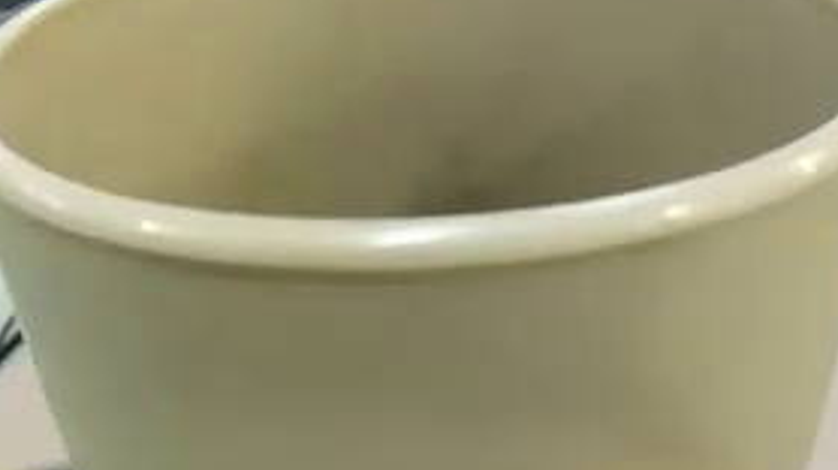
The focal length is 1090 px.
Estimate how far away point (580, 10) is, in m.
0.12
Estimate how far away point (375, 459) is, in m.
0.07
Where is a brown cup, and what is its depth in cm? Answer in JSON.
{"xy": [375, 152], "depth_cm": 13.3}
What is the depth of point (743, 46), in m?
0.11
